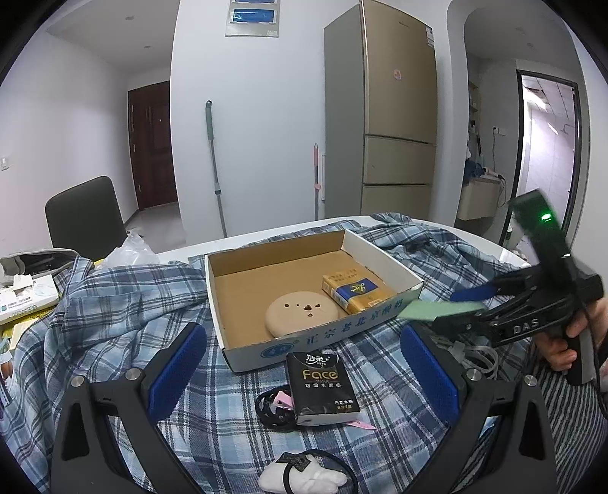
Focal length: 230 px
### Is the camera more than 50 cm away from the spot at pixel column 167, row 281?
No

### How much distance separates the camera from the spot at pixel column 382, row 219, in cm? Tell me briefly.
From the lens, the spot at pixel column 382, row 219 is about 57.0 cm away.

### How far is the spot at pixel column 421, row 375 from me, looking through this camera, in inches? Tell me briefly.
The spot at pixel column 421, row 375 sits 3.2 in from the camera.

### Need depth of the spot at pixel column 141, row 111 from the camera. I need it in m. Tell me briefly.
The z-distance from the camera to the spot at pixel column 141, row 111 is 2.522 m.

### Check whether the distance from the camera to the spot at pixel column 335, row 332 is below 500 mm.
Yes

